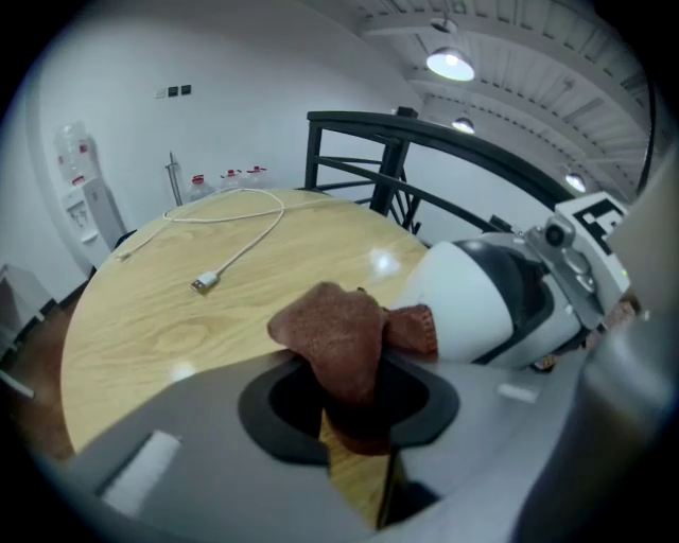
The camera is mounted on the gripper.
the brown cloth at (337,333) depth value:
2.9 in
depth reading for point (336,316):
3.1 in
measured depth of point (240,290):
6.0 in
point (260,283)-point (481,203) closer to camera:
point (260,283)
point (286,234) depth (from camera):
9.4 in
direct distance point (234,256)–the brown cloth at (337,333):
7.1 in
point (234,256) distance from lens:
7.3 in
